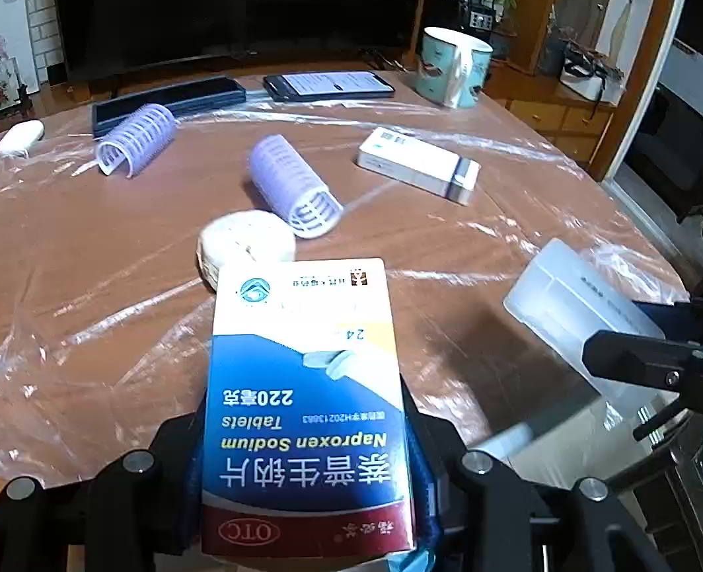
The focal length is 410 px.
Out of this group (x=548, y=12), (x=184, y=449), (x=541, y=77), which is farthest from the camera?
(x=541, y=77)

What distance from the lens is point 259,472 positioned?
0.08 metres

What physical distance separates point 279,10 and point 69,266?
1242 mm

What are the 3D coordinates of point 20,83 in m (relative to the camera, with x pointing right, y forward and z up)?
(-1.070, 0.886, 0.689)

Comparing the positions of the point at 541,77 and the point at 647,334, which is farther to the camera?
the point at 541,77

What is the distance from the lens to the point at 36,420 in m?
0.15

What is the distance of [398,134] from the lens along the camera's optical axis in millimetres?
339

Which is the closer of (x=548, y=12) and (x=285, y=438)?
(x=285, y=438)

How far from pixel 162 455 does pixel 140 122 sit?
0.29 m

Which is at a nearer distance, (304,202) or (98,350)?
(98,350)

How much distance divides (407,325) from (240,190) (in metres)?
0.16

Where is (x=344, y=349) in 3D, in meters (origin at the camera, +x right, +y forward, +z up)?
(-0.002, 0.095, -0.015)

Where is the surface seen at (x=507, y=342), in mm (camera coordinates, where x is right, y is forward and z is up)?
(94, 229, -33)

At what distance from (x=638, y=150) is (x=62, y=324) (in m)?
3.28

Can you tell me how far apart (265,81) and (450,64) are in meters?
0.21

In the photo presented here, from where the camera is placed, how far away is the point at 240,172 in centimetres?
29.9

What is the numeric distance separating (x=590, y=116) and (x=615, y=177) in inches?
25.95

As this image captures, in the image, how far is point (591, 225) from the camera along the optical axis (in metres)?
0.33

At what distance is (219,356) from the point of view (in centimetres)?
9.1

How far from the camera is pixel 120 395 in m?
0.17

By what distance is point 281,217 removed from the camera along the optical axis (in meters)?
0.24

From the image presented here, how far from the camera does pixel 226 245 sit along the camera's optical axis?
211 millimetres

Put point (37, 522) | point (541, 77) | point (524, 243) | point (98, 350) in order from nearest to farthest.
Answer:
1. point (37, 522)
2. point (98, 350)
3. point (524, 243)
4. point (541, 77)
